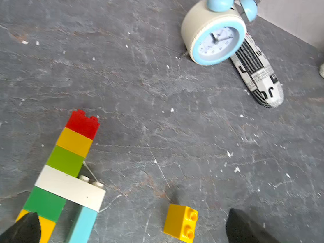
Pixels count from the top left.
- Where does the flat lego assembly near (67,177) sit laterally compared with the fingertips?
- Roughly 2.6 inches left for the flat lego assembly near (67,177).
- Q: fingertip offset to the light blue leg near (82,232) in gripper frame?
- Should be 1.9 inches left, 3.2 inches down and 2.1 inches forward.
- What depth does the camera see the flat lego assembly near (67,177) at?
- That's 7.4 inches.
- Relative to the TCP, is the loose yellow brick near (181,223) off to the right? Yes or no?
- Yes
